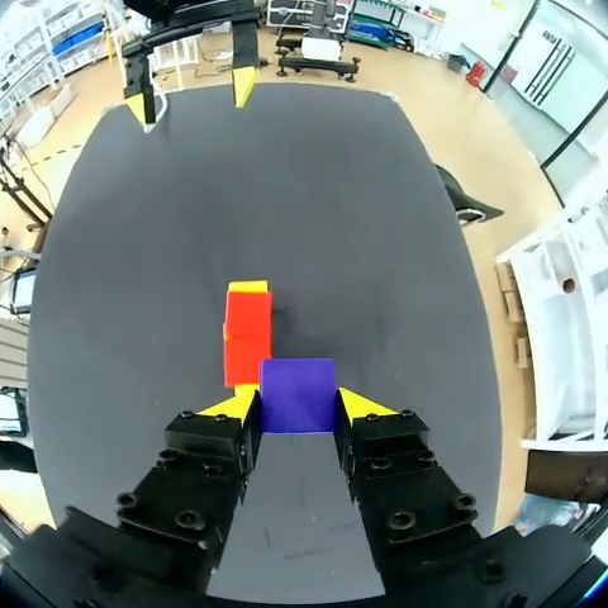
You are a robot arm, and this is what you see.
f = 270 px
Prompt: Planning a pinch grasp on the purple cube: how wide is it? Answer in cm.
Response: I'd put it at 3.5 cm.

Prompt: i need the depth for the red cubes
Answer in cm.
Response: 16.0 cm, roughly.

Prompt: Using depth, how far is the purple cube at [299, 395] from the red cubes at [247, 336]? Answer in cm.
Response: Approximately 5.7 cm.

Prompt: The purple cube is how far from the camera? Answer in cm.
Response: About 11.8 cm.

